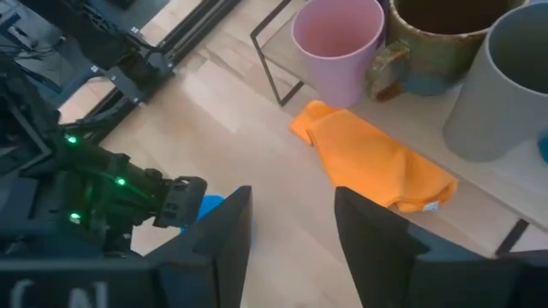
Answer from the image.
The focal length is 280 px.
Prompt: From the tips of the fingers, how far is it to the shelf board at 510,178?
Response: About 263 mm.

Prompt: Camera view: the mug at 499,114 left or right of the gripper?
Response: Right.

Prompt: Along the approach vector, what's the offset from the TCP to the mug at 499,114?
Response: About 100 mm.

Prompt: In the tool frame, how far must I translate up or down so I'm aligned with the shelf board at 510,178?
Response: 58 mm down.

